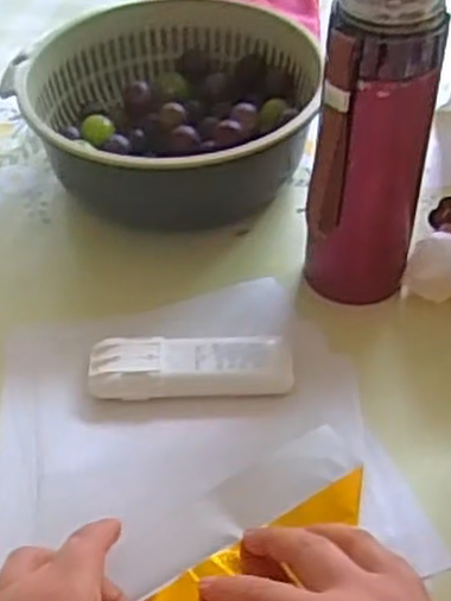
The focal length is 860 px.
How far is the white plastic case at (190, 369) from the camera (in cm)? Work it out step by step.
Edge pixels: (86, 369), (293, 369)
Actual size ≈ 12.9 cm
Apparent size = 293 - 86 = 207 px
Depth = focal length * actual size / apparent size = 860 * 12.9 / 207 = 53.6 cm
